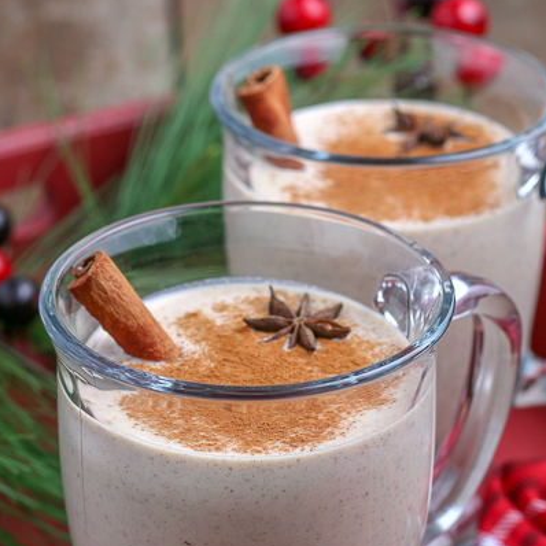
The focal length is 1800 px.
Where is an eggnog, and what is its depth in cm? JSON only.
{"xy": [248, 513], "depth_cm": 36.4}
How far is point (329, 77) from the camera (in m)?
0.56
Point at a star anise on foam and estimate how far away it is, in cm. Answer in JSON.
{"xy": [298, 323], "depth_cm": 40.3}
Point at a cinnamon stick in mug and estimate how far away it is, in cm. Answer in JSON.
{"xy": [120, 309], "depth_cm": 38.7}
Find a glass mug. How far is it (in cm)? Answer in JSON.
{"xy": [266, 526], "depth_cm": 36.6}
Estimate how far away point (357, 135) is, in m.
0.52
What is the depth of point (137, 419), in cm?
37.0
